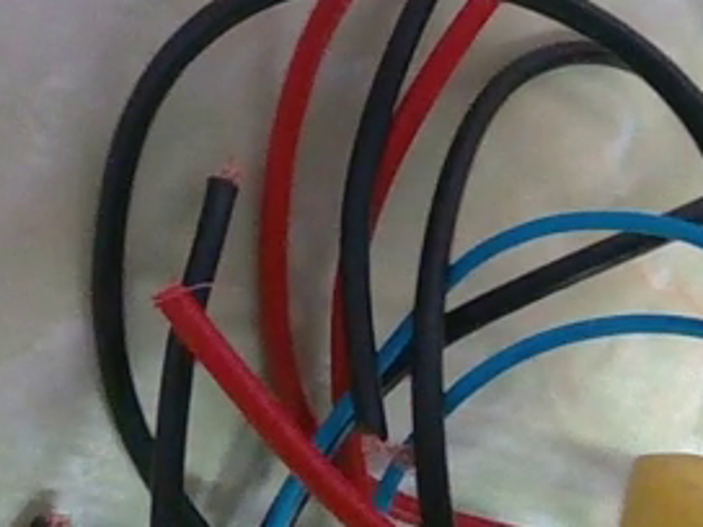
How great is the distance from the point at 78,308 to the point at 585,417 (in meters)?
0.078

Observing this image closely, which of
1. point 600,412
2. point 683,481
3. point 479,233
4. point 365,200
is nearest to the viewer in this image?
point 683,481

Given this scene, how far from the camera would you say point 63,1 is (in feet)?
0.313

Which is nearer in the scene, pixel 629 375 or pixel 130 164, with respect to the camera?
pixel 130 164

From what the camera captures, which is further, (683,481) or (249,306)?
(249,306)

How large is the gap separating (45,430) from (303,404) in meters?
0.030

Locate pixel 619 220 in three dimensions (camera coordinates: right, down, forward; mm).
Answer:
(33, -6, 131)

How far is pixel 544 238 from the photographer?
13.9cm

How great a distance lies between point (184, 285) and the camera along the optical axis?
4.14 inches

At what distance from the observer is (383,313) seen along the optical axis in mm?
127

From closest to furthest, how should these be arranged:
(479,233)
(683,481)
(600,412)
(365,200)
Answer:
(683,481) < (365,200) < (479,233) < (600,412)

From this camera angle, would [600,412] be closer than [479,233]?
No

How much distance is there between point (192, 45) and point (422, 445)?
1.81 inches

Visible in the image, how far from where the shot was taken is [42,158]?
0.322ft

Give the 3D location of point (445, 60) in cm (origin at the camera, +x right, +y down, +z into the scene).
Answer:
(1.1, -2.4, 12.0)

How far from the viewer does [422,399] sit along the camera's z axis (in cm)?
10.5

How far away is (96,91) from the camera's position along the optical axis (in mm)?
100

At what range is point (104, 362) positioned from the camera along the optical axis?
10.6 cm

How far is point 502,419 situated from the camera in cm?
14.2

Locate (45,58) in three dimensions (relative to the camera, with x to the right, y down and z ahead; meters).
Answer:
(-0.030, -0.020, 0.096)

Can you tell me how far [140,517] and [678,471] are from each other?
0.185ft

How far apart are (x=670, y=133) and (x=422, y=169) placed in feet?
0.145

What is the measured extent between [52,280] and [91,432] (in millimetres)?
18
